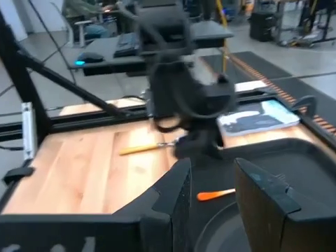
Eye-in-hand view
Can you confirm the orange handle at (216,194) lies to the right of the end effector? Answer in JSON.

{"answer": true}

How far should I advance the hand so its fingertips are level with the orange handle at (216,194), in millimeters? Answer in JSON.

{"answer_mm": 280}

